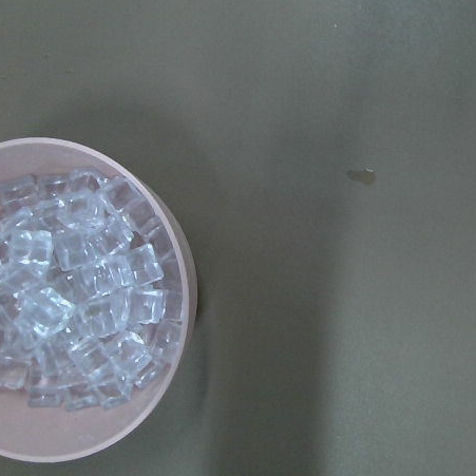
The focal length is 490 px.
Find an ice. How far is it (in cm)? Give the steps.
Position in the image: (8, 370)
Endpoints: (4, 386), (11, 357)
Apparent span = sqrt((11 - 4)^2 + (386 - 357)^2) = 30 px
Physical span ≈ 2.1 cm
Depth = focal length * physical span / apparent span = 490 * 2.1 / 30 = 34.3 cm
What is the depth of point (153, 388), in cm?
32.8
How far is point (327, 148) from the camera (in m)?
0.373
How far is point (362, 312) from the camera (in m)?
0.370
